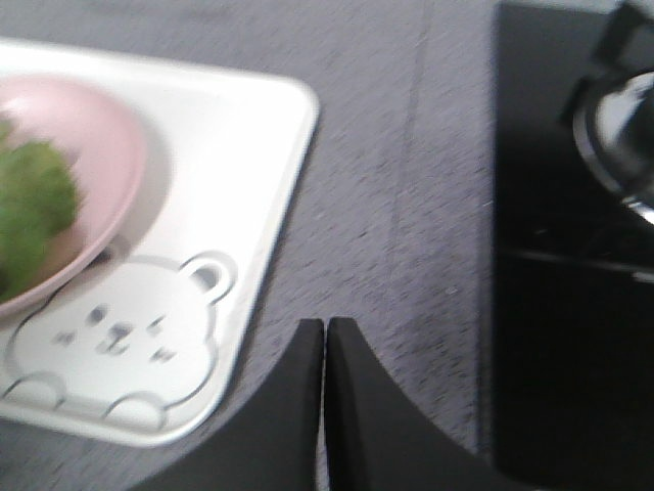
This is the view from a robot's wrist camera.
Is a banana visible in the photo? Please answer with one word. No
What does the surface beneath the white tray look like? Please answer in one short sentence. The surface is a grey countertop with lighter speckles.
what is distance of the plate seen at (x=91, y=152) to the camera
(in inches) 13.8 inches
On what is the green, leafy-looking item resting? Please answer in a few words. On a pink dish
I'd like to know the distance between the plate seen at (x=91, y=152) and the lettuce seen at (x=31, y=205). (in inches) 2.5 inches
